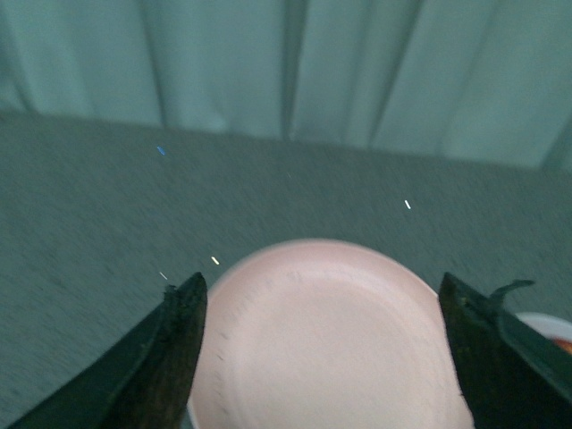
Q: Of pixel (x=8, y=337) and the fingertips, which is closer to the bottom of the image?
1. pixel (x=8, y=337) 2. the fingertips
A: 1
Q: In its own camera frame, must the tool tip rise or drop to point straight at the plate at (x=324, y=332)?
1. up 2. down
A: 2
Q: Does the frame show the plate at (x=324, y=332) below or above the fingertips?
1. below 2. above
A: 1
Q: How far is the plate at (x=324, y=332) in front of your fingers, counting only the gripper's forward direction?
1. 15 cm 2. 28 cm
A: 1
